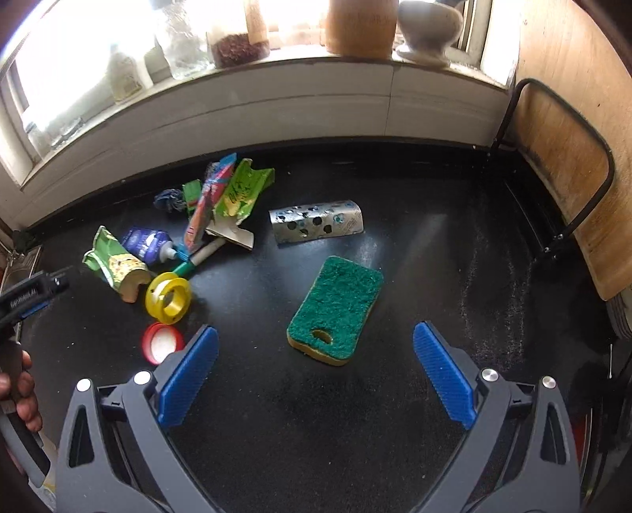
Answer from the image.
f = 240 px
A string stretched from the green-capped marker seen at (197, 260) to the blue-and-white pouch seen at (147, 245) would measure 3.6 in.
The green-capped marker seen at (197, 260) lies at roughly 10.8 in from the camera.
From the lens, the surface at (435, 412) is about 7.4 in away.
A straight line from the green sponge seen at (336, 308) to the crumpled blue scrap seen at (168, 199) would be 11.4 in long.
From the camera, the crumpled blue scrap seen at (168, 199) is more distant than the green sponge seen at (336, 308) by 3.3 in.
